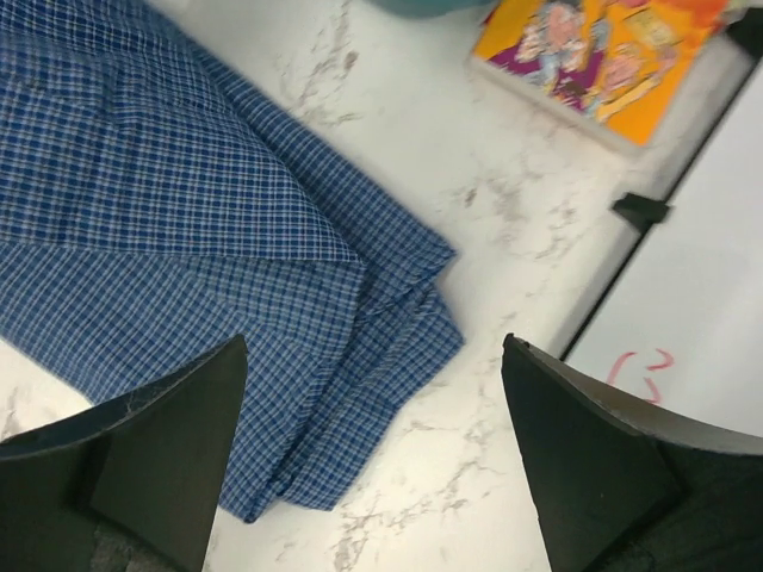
Was the camera aimed too far right to have the book at <596, 54> centred?
A: yes
B: no
-> B
Which half of the frame is the worse place to drop a tool that must not touch the book at <596, 54>, right or left?
A: right
B: left
-> A
